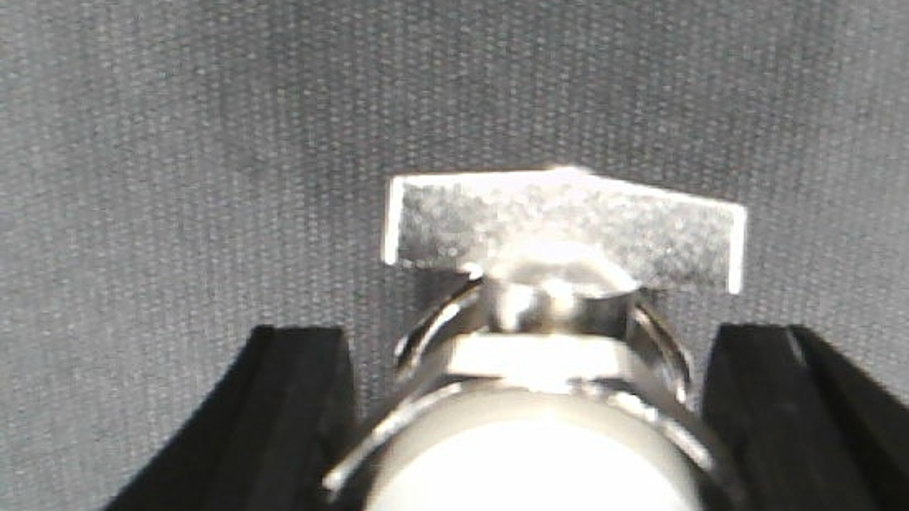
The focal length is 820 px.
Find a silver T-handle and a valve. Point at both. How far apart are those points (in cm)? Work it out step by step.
Silver T-handle: pixel (562, 225), depth ≈ 11.3 cm
Valve: pixel (529, 491), depth ≈ 7.8 cm
Difference in the image plane ≈ 2.3 cm
Depth difference = 11.3 - 7.8 = 3.5 cm
Total distance = √(difference in the image plane² + depth difference²) = √(2.3² + 3.5²) = 4.2 cm
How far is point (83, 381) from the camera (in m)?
0.177
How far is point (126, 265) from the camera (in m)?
0.171
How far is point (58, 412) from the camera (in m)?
0.179
